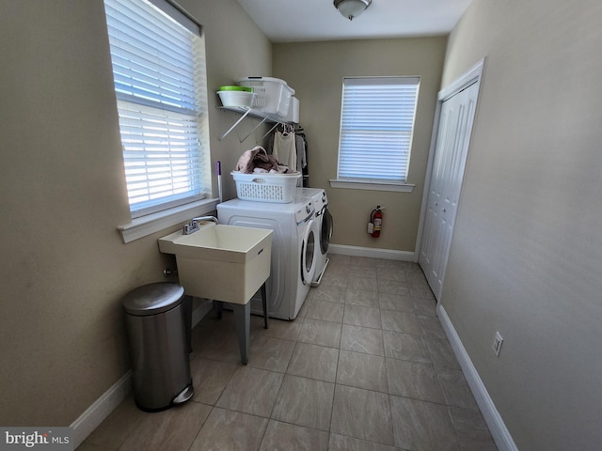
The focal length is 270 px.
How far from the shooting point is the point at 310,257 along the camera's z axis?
2559 millimetres

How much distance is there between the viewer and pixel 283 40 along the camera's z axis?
3.16 meters

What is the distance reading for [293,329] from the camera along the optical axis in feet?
6.95

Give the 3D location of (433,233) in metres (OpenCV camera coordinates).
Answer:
(1.43, 0.09, 2.90)

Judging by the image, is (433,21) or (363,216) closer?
(433,21)

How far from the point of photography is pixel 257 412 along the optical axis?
1.43 m

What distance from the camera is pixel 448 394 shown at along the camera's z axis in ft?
5.16

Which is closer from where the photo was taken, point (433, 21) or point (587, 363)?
point (587, 363)

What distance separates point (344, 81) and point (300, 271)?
242 centimetres

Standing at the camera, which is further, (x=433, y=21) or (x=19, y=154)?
(x=433, y=21)

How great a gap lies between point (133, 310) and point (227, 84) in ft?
6.16

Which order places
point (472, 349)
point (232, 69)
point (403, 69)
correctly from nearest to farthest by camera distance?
point (472, 349) → point (232, 69) → point (403, 69)

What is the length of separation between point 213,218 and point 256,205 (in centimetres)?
34

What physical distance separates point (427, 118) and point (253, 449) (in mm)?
3385

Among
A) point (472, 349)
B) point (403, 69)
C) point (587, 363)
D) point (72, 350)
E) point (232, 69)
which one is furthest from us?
point (403, 69)

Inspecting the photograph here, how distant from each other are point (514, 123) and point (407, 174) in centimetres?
187

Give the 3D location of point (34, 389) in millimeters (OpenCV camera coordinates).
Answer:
(-1043, 642, 1051)

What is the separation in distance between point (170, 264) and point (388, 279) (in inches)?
88.3

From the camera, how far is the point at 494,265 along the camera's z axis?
4.98ft

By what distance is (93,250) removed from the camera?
1239 millimetres

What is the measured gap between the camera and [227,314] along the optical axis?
90.7 inches

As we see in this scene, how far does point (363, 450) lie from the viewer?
1.26 metres

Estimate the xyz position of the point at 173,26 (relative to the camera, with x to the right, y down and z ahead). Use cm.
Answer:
(-81, -126, 170)
